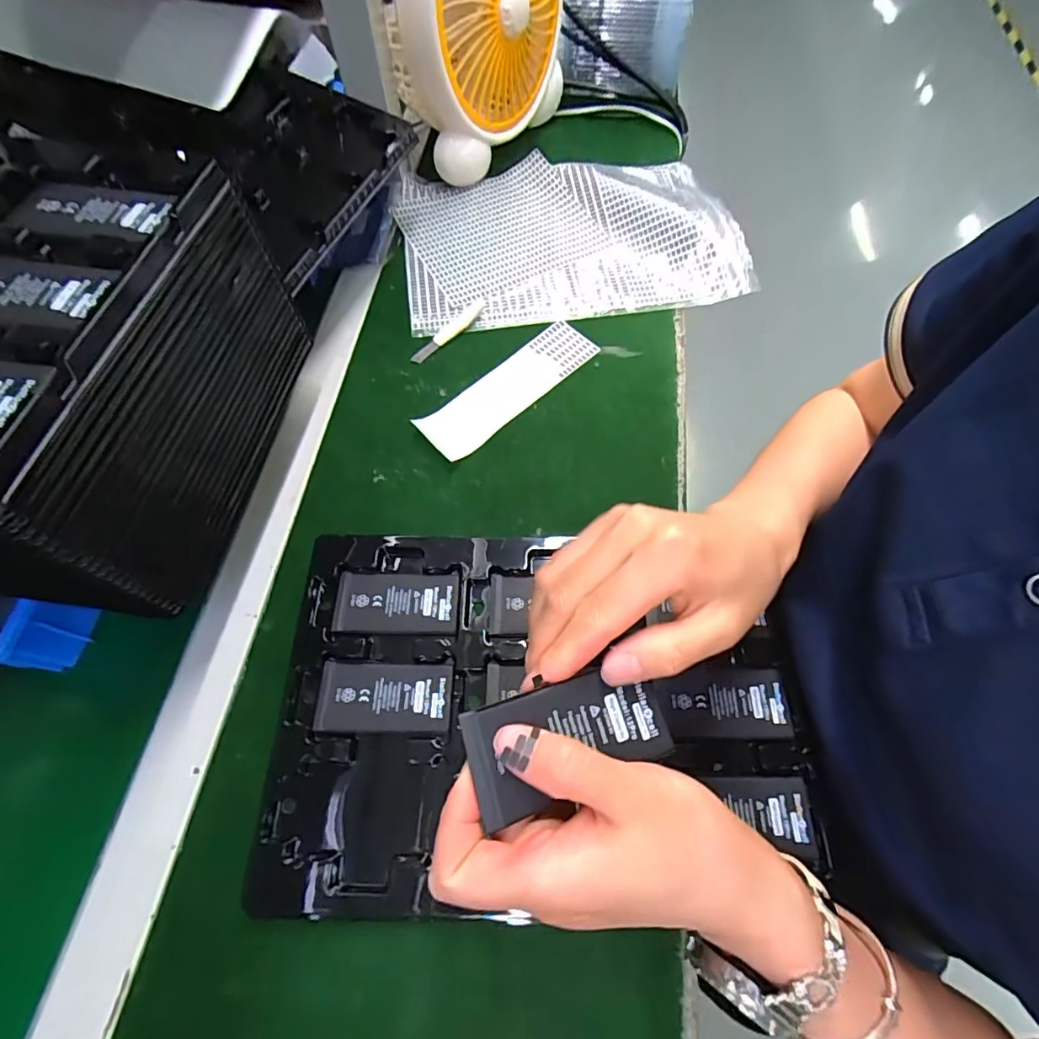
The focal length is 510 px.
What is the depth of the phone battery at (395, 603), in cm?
36.0
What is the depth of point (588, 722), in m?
0.208
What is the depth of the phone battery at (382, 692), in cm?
33.3
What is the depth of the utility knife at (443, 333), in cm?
47.5
